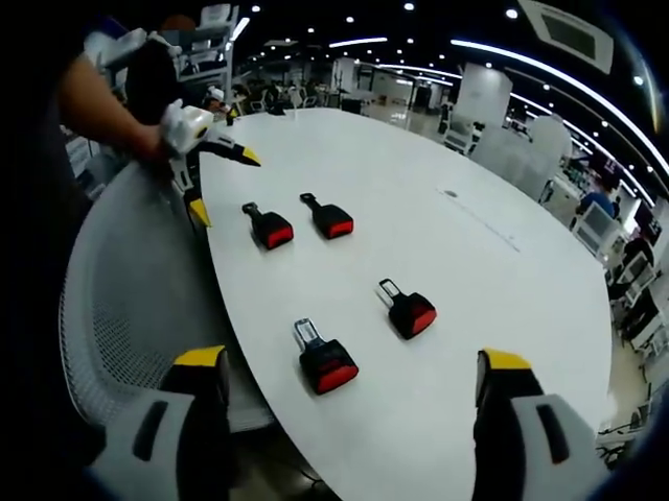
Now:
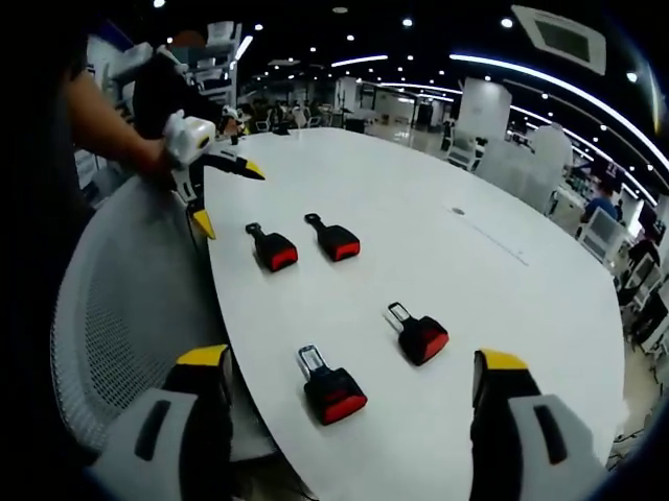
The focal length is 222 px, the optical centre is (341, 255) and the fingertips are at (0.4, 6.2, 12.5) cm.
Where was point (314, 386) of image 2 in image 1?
[308, 357]
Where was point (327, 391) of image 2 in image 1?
[321, 362]
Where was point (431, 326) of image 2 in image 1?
[420, 302]
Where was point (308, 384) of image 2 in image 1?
[303, 355]
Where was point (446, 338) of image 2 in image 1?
[434, 314]
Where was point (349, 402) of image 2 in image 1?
[342, 372]
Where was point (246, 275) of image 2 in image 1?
[243, 253]
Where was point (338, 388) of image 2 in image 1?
[331, 359]
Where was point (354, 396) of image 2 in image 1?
[347, 366]
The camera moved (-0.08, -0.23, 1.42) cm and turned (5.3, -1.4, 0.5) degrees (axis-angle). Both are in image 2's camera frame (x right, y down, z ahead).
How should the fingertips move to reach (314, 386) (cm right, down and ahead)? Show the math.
In image 1: (308, 357)
Lens distortion: too large to triangulate
Depth ≈ 18.4 cm
Right of the camera ≈ -2.6 cm
Down from the camera ≈ 12.5 cm
From the fingertips = (right, down, depth) - fingertips = (-2.6, 12.5, 18.4) - (0.4, 6.2, 12.5) = (-3.0, 6.3, 5.9) cm
Between the fingers? no
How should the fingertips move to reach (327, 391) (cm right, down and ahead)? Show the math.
In image 1: (321, 362)
Lens distortion: too large to triangulate
Depth ≈ 17.6 cm
Right of the camera ≈ -1.3 cm
Down from the camera ≈ 12.6 cm
From the fingertips = (right, down, depth) - fingertips = (-1.3, 12.6, 17.6) - (0.4, 6.2, 12.5) = (-1.7, 6.4, 5.1) cm
Between the fingers? no
